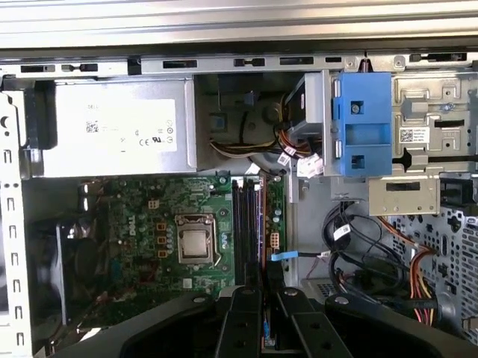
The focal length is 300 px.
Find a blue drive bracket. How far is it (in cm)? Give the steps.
Position in the image: (361, 123)
Opposite edges: (362, 73), (362, 175)
Size in the image = 175 − 73 = 102 px
True size ≈ 8.1 cm
Depth = focal length × true size / size in the image = 300 × 8.1 / 102 = 23.8 cm
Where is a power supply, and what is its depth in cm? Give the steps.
Position in the image: (113, 133)
Opposite edges: (57, 130), (186, 125)
Size in the image = √((186 − 57)² + (130 − 125)²) = 129 px
True size ≈ 10.8 cm
Depth = focal length × true size / size in the image = 300 × 10.8 / 129 = 25.1 cm
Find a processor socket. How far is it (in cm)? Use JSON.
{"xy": [195, 243], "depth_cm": 39.0}
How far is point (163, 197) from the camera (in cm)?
39.0
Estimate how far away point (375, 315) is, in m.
0.10
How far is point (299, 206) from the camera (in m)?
0.41
